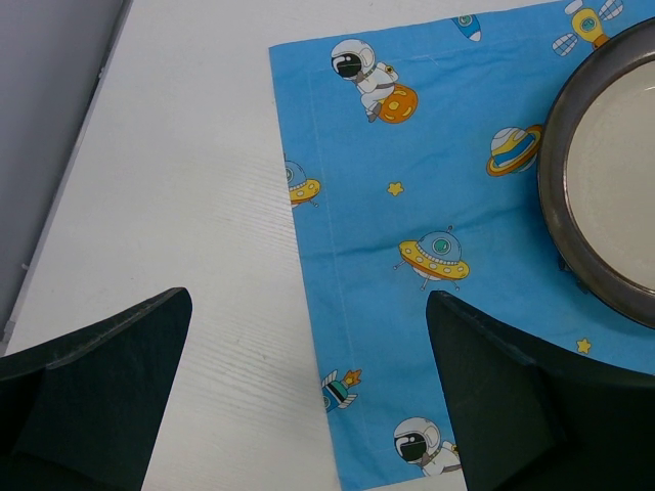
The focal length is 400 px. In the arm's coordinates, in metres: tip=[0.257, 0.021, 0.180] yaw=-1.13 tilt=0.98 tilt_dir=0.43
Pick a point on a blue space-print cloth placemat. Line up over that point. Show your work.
Blue space-print cloth placemat: at (410, 125)
Going straight down, the gripper lands at: (313, 294)
Offset right in the picture ≈ 0.078 m
Offset up in the picture ≈ 0.137 m
Picture right, in the arm's axes = (cos(yaw), sin(yaw)) = (cos(-1.13), sin(-1.13)) = (0.427, -0.904)
Picture up, in the arm's axes = (-sin(yaw), cos(yaw)) = (0.904, 0.427)
Move = offset right × picture right + offset up × picture up = 0.078 × (0.427, -0.904) + 0.137 × (0.904, 0.427) = (0.157, -0.012) m
Goal = tip + move = (0.257, 0.021) + (0.157, -0.012) = (0.414, 0.009) m
Length of the move = √(0.157² + (-0.012)²) = 0.157 m
Already lined up (within 0.02 m)? 0.157 ≥ 0.02, so no
